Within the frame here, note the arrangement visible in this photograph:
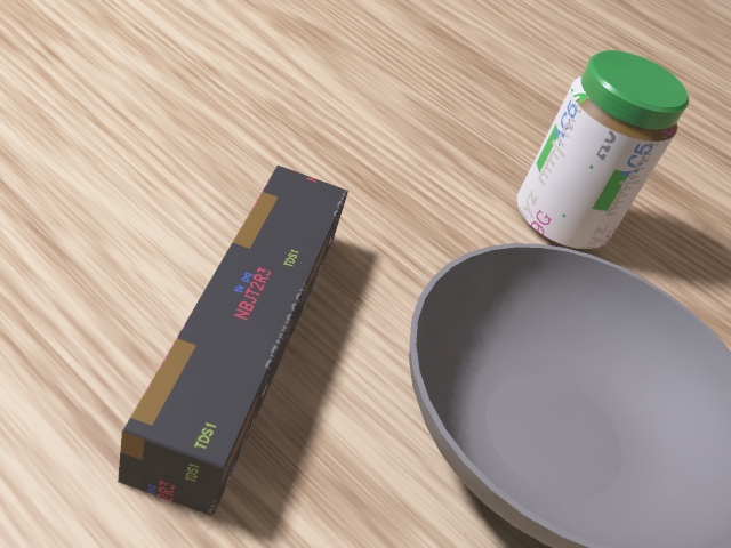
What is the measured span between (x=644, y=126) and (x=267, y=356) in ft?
0.837

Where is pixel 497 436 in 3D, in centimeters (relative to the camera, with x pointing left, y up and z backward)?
(-6.5, -8.0, -39.9)

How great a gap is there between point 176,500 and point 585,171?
0.298 metres

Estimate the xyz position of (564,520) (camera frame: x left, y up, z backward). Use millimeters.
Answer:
(-91, -113, -373)

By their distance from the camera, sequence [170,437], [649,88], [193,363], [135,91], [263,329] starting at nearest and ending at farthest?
1. [170,437]
2. [193,363]
3. [263,329]
4. [649,88]
5. [135,91]

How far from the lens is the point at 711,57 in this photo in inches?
31.82

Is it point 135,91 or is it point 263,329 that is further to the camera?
point 135,91

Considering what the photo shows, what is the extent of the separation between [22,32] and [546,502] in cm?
44.4

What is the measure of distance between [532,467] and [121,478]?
0.189 m

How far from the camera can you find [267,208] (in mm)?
422

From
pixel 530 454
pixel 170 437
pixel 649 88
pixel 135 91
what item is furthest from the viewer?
pixel 135 91

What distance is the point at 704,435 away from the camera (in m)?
0.409

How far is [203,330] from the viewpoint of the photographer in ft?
1.164

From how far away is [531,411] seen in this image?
1.365 ft

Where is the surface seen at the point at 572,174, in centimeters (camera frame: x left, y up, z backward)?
(-12.4, 6.0, -48.8)

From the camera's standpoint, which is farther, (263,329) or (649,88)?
(649,88)

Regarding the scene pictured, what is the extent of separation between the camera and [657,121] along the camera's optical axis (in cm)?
45.7

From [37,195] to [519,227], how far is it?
292 millimetres

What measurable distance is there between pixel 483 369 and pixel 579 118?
16.0cm

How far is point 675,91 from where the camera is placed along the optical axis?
47.1cm

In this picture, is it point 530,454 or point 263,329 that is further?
point 530,454

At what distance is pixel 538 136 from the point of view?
2.026ft

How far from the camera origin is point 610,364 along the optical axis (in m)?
0.444
